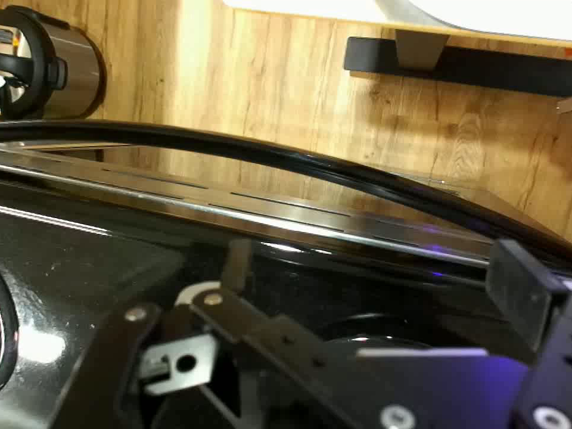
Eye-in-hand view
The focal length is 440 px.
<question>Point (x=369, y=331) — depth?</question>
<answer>That's 310 mm.</answer>
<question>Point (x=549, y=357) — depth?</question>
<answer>That's 86 mm.</answer>
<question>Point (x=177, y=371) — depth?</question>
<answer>That's 113 mm.</answer>
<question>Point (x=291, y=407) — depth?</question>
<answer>That's 85 mm.</answer>
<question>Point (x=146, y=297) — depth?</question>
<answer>That's 350 mm.</answer>
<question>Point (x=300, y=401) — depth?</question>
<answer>That's 81 mm.</answer>
